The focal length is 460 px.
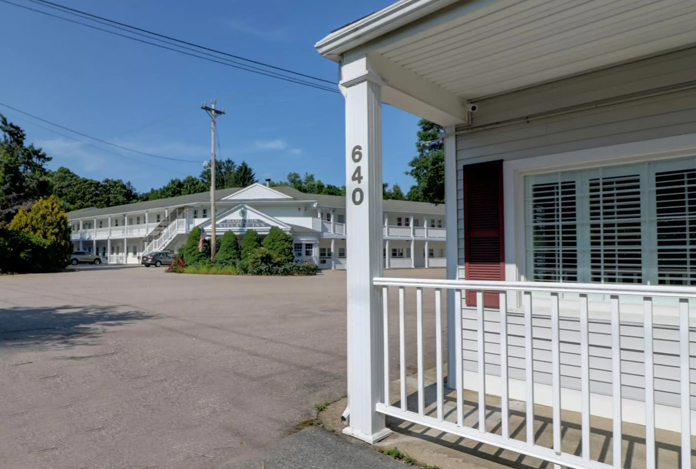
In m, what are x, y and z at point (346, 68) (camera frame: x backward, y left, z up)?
(-3.81, 0.02, 1.38)

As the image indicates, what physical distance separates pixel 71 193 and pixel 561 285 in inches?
2947

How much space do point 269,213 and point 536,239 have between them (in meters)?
31.9

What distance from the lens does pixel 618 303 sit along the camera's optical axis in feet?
7.75

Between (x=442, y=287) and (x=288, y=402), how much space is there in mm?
2077

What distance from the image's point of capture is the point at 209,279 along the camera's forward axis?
23.3m

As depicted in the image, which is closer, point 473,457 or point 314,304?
point 473,457

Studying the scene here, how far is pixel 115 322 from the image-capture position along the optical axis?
904cm

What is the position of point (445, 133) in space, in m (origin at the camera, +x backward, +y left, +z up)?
(-5.26, -1.11, 1.16)

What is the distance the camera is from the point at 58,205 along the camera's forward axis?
104ft

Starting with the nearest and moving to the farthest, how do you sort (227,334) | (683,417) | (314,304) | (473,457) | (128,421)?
(683,417)
(473,457)
(128,421)
(227,334)
(314,304)

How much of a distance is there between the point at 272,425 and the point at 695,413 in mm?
3373

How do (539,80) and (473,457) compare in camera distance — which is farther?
(539,80)

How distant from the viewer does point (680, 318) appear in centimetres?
231

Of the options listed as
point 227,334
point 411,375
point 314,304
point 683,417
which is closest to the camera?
point 683,417

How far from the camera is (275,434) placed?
3629mm

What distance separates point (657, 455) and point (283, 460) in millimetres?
2603

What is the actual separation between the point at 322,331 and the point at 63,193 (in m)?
70.5

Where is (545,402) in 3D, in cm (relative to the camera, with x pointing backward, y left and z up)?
(-437, -188, -160)

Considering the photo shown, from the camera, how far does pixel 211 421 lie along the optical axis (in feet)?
12.8

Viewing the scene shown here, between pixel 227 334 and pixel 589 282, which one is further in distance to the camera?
pixel 227 334

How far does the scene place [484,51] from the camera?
381 cm

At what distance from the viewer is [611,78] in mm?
4145
